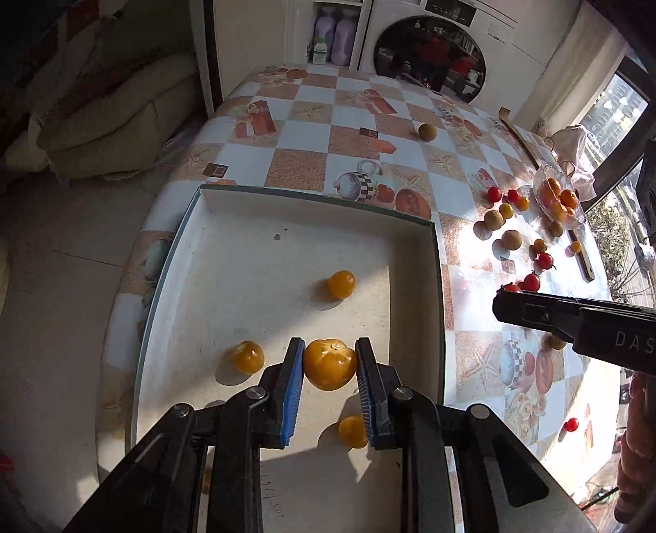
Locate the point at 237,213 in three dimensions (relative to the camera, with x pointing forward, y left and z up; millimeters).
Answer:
(215, 85, 60)

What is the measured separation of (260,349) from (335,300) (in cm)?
6.9

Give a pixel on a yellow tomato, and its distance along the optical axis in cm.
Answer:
[329, 364], 10.6 cm

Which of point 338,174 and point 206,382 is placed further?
point 338,174

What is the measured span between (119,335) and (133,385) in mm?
46

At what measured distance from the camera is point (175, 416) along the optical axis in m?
0.062

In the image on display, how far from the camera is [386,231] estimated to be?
224 millimetres

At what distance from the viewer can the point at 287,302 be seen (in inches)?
7.62

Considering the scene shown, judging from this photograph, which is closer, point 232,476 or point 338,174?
point 232,476

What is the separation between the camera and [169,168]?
925 millimetres

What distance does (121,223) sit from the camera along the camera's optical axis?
2.609 ft

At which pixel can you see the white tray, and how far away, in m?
[433, 263], 0.191 m

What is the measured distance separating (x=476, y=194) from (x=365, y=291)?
0.711 feet

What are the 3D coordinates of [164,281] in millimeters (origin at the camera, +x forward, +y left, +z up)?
(158, 122, -1)

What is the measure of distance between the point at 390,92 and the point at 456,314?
41.4 centimetres

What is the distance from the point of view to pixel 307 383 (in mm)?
171

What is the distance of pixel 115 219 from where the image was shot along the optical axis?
0.799m

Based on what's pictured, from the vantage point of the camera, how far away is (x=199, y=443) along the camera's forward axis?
0.061 meters

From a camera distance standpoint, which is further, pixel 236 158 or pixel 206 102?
pixel 206 102
